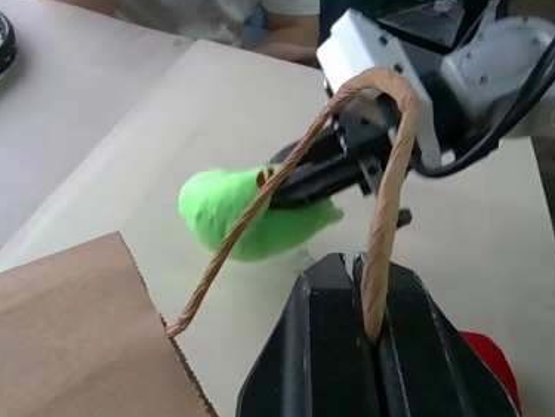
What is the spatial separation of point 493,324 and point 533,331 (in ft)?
0.092

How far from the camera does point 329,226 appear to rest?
426 millimetres

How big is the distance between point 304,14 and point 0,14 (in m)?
0.509

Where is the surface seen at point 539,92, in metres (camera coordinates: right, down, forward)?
(0.133, -0.059, 0.290)

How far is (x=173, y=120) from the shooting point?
51.2 cm

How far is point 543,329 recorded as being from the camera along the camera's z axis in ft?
1.227

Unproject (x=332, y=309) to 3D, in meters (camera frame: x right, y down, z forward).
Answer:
(0.007, 0.013, 0.072)

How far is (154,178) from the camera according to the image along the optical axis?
17.41 inches

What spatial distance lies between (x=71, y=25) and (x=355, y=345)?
0.644 meters

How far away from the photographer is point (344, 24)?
0.341 meters

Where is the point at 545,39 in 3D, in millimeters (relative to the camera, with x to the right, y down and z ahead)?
(142, -90, 305)

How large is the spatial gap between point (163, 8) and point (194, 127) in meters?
0.373

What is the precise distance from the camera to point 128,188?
427 mm

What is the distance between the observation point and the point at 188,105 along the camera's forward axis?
0.538 m

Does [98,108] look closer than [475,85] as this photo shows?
No

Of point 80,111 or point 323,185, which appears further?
point 80,111

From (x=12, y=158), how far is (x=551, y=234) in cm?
42.2

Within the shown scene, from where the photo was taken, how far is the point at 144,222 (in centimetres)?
40.0

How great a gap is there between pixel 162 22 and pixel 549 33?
62.4 cm

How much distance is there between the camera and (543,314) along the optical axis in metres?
0.386
